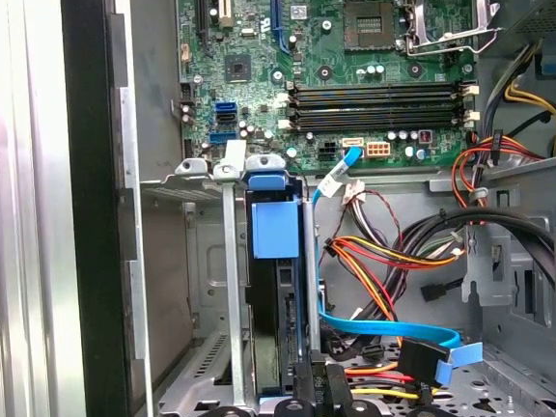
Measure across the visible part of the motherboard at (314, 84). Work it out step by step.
Physical size ≈ 23.9 cm
Endpoints: (180, 84), (474, 84)
Size in the image = 474 − 180 = 294 px
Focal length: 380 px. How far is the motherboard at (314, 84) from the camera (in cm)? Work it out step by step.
Distance = focal length × physical size / size in the image = 380 × 23.9 / 294 = 30.9 cm
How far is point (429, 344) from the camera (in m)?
0.136
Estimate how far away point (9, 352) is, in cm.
34.4
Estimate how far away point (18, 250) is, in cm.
34.2
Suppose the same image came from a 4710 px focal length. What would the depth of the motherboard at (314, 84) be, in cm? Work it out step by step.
Distance = focal length × physical size / size in the image = 4710 × 23.9 / 294 = 382.9 cm
